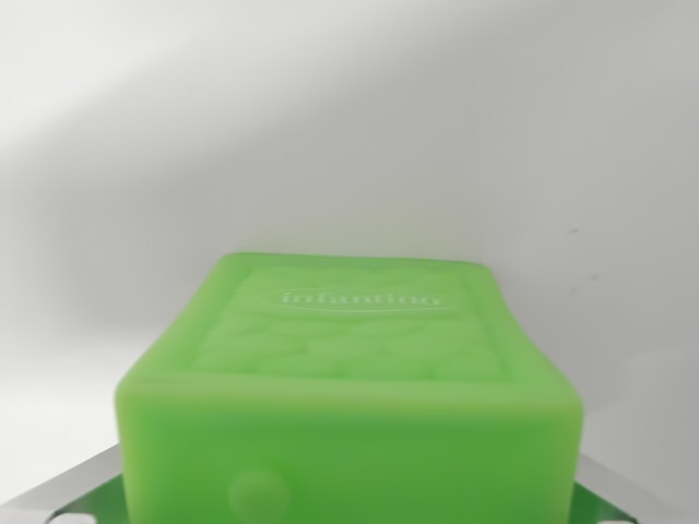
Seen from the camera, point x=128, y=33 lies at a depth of 10 cm.
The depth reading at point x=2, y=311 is 12 cm.
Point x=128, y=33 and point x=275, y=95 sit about 3 cm from each other.
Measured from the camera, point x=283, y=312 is 9 cm away.
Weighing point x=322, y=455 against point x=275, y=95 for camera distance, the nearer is point x=322, y=455.
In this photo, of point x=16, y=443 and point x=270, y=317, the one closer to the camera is point x=270, y=317.
